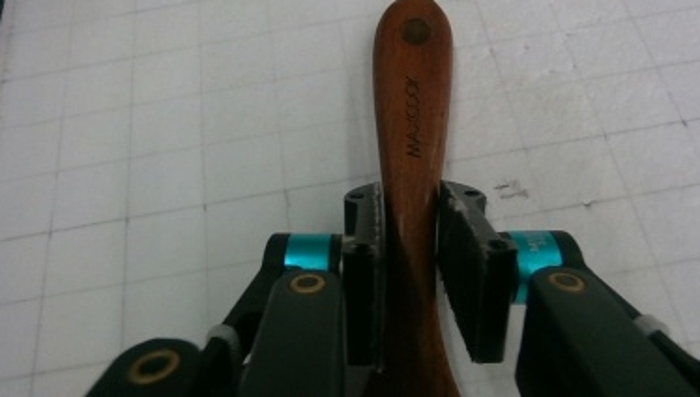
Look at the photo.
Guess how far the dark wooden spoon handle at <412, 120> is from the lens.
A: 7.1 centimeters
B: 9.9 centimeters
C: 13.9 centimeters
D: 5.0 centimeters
B
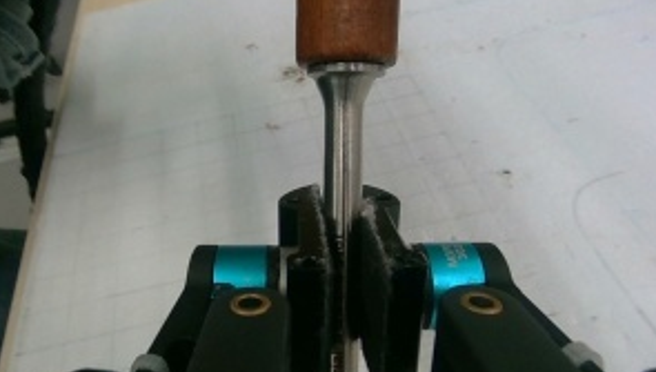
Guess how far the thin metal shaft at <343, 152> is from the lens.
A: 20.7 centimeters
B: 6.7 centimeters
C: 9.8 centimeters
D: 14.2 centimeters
C
